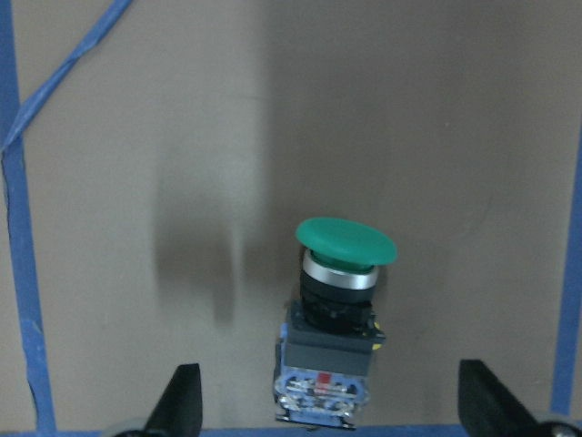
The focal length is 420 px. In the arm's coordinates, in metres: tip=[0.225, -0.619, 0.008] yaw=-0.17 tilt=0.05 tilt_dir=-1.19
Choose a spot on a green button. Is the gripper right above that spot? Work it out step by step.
Green button: at (338, 314)
Going straight down, the gripper lands at: (325, 368)
Offset right in the picture ≈ 0.006 m
Offset up in the picture ≈ 0.020 m
Picture right, in the arm's axes = (cos(yaw), sin(yaw)) = (cos(-0.17), sin(-0.17)) = (0.986, -0.169)
Picture up, in the arm's axes = (-sin(yaw), cos(yaw)) = (0.169, 0.986)
Move = offset right × picture right + offset up × picture up = 0.006 × (0.986, -0.169) + 0.020 × (0.169, 0.986) = (0.009, 0.019) m
New position = tip + move = (0.225, -0.619) + (0.009, 0.019) = (0.234, -0.600) m
Distance to move = √(0.009² + 0.019²) = 0.021 m
Lined up (within 0.02 m)? 0.021 ≥ 0.02, so no
